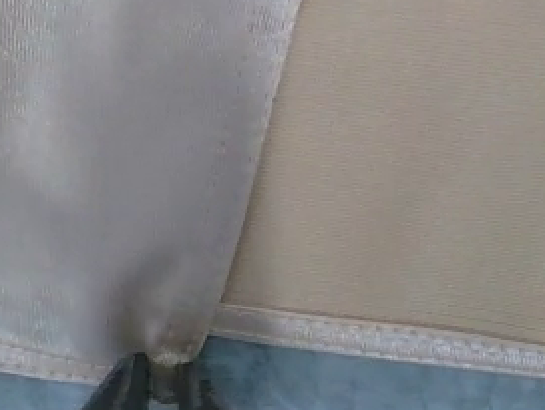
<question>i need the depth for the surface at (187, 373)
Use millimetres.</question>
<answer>132 mm.</answer>
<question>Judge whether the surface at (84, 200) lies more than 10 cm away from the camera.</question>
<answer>yes</answer>
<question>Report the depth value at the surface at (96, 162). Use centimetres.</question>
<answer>It's 13 cm away.</answer>
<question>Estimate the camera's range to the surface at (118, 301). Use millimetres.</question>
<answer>Close to 141 mm.</answer>
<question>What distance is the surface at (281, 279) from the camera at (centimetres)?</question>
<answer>14 cm from the camera.</answer>
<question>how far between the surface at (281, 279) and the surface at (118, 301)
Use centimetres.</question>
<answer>Somewhere around 3 cm.</answer>
